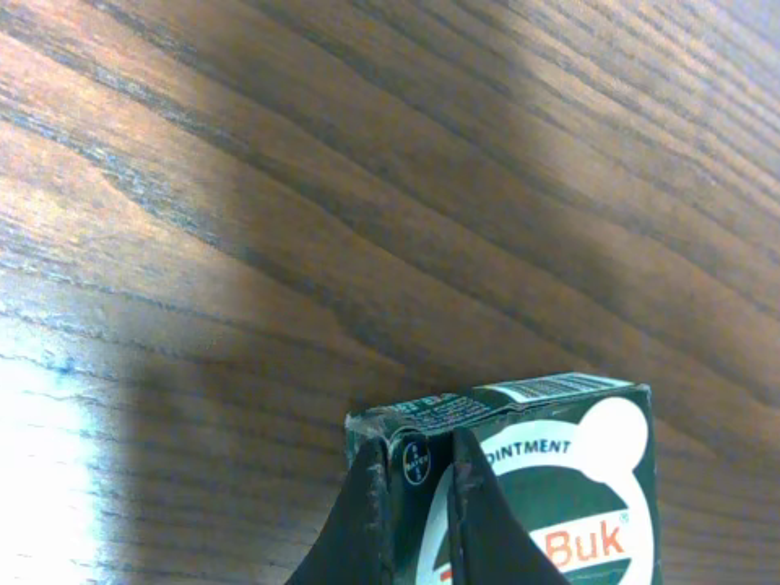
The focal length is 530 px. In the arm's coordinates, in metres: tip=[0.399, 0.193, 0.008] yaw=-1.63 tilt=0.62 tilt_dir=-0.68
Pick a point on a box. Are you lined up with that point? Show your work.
Box: at (561, 428)
Going straight down, the gripper lands at: (398, 483)
Offset right in the picture ≈ 0.034 m
Offset up in the picture ≈ 0.008 m
Picture right, in the arm's axes = (cos(yaw), sin(yaw)) = (cos(-1.63), sin(-1.63)) = (-0.059, -0.998)
Picture up, in the arm's axes = (-sin(yaw), cos(yaw)) = (0.998, -0.059)
Move = offset right × picture right + offset up × picture up = 0.034 × (-0.059, -0.998) + 0.008 × (0.998, -0.059) = (0.006, -0.034) m
Target = tip + move = (0.399, 0.193) + (0.006, -0.034) = (0.405, 0.159) m
Distance to move = √(0.006² + (-0.034)²) = 0.035 m
Lined up (within 0.02 m)? 0.035 ≥ 0.02, so no
